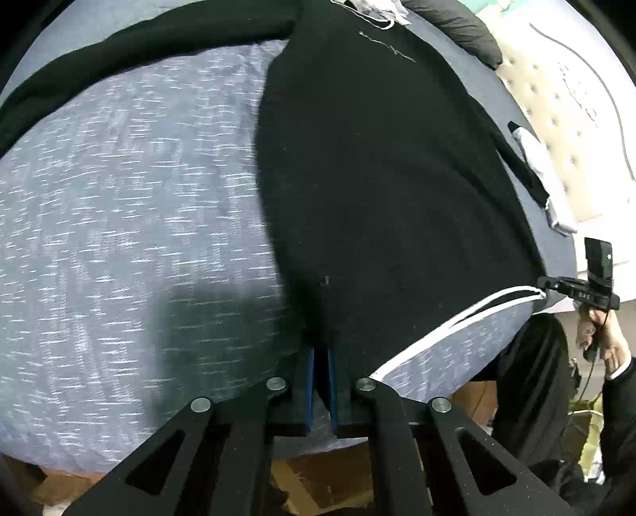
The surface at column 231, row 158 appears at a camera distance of 14.5 cm.
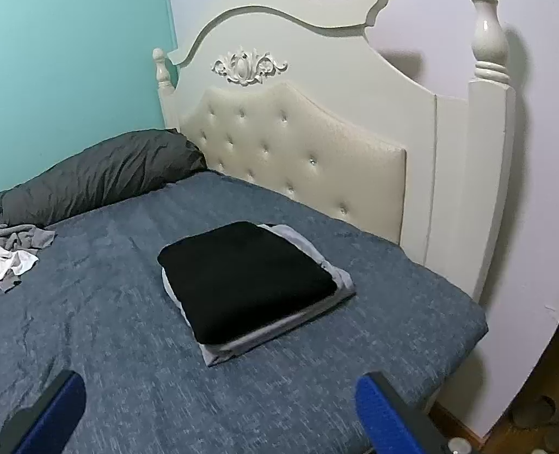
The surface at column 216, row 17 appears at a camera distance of 87.5 cm.
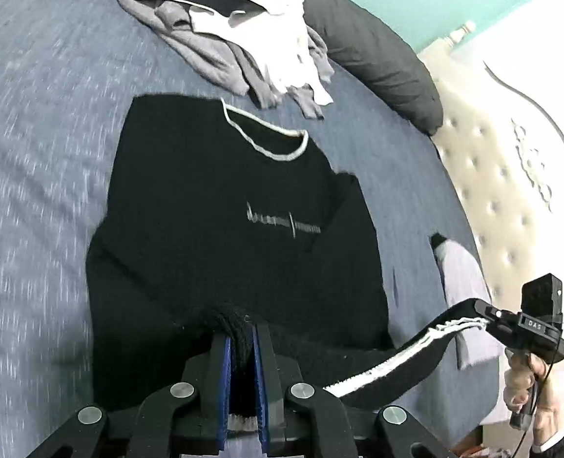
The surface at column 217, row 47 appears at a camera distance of 41.8 cm.
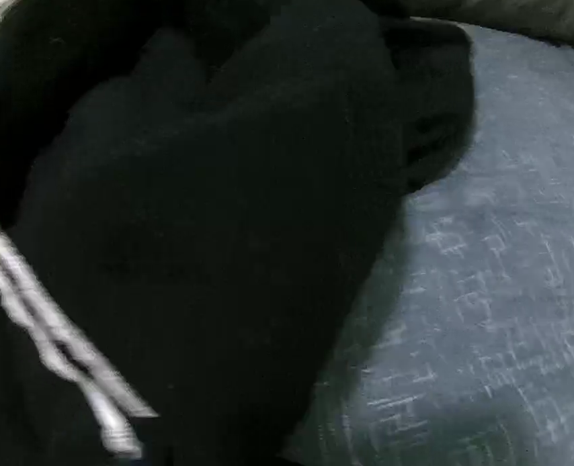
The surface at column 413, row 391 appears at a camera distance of 12.4 cm.
